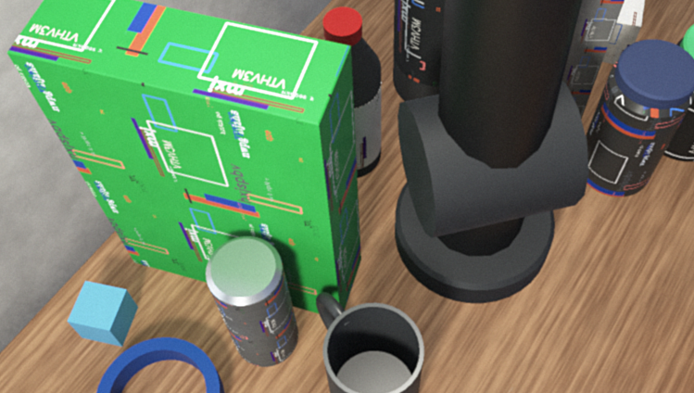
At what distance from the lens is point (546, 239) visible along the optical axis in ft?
2.132

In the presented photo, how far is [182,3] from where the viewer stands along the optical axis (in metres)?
1.078

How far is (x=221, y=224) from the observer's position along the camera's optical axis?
22.33 inches

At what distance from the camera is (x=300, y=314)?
26.02 inches

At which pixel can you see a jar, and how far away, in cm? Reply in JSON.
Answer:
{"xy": [638, 115], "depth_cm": 60.4}

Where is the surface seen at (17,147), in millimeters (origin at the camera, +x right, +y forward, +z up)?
(-398, 943, 59)

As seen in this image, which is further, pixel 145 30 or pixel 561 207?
pixel 561 207

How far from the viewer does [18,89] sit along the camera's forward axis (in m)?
0.899

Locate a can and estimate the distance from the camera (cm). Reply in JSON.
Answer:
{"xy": [254, 299], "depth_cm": 52.6}

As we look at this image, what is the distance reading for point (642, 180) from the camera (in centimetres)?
68.3

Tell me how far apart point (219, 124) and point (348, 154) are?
0.102 m

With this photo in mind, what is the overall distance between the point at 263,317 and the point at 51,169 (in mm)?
579

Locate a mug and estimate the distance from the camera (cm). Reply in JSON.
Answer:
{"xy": [371, 360], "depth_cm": 63.4}

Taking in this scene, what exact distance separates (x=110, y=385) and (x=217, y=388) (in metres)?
0.084

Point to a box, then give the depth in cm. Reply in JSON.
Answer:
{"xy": [203, 133], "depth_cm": 46.6}

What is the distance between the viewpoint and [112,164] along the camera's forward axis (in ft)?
1.766

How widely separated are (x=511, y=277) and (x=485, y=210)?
10.5 centimetres

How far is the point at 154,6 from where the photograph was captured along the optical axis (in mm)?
470

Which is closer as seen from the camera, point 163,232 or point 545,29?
point 545,29

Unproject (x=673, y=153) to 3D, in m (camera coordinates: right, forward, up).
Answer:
(0.300, 0.714, 0.040)

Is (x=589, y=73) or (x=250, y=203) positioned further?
(x=589, y=73)
